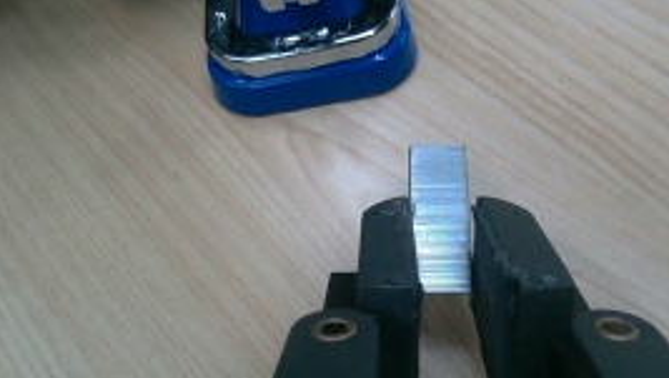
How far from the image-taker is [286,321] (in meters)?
0.122

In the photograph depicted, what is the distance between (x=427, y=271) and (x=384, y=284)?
0.82 inches

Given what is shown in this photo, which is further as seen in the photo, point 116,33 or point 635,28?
point 116,33

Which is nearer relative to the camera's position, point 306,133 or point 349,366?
point 349,366

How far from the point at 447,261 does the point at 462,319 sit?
3.0cm

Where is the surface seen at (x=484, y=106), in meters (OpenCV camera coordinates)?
(0.041, -0.022, 0.144)

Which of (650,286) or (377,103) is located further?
(377,103)

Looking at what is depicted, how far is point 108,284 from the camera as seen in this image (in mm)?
136

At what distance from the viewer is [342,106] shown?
153 millimetres

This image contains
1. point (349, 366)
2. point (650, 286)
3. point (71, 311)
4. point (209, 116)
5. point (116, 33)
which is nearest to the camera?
point (349, 366)

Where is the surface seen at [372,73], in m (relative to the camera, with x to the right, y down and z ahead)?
(0.011, -0.031, 0.148)

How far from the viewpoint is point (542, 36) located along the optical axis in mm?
154

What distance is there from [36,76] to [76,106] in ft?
0.071

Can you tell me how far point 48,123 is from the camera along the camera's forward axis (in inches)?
6.65

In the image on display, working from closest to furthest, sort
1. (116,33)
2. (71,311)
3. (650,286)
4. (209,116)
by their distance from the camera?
1. (650,286)
2. (71,311)
3. (209,116)
4. (116,33)

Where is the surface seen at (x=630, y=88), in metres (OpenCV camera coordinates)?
(0.079, -0.027, 0.139)

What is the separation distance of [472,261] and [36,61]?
15.8cm

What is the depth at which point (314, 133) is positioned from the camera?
149 millimetres

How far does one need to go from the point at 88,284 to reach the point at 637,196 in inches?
5.23

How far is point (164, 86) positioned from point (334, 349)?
0.125m

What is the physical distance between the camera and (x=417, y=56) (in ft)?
0.518

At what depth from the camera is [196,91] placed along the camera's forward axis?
6.51 inches

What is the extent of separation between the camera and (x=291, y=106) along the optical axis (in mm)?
153
